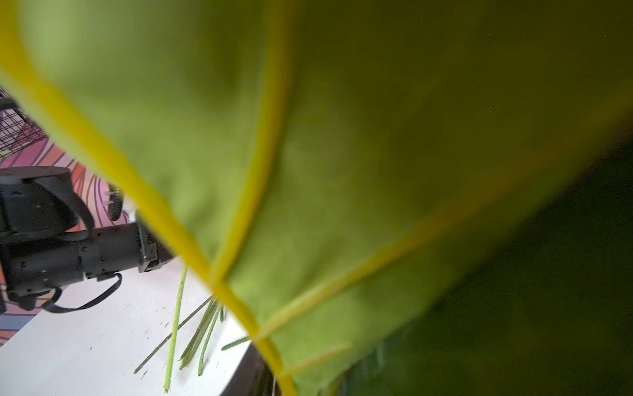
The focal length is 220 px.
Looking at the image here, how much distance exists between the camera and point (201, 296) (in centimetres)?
39.5

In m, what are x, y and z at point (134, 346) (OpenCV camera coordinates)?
(-0.274, 0.226, 0.356)

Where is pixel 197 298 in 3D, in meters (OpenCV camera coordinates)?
(-0.190, 0.169, 0.393)

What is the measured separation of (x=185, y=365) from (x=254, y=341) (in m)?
0.35

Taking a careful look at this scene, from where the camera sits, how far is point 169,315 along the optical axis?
1.253ft

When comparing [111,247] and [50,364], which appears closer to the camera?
[111,247]

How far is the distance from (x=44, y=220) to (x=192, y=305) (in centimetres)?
23.5

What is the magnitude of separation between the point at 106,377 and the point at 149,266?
18.8 centimetres

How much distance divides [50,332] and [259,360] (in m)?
0.60

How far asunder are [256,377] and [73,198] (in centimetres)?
30.9

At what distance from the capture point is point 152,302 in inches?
16.07

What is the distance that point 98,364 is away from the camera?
13.68 inches

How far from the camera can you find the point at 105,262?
26.9 centimetres

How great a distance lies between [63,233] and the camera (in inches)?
9.80

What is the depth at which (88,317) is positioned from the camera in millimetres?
413

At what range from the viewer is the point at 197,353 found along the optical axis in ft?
1.07

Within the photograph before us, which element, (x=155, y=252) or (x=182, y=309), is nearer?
(x=155, y=252)

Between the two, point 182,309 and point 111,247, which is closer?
point 111,247

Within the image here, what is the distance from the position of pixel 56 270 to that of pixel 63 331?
28.4 centimetres

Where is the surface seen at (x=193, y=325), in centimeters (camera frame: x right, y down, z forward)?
(-18.0, 19.5, 36.0)

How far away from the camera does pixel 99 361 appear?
0.35 metres
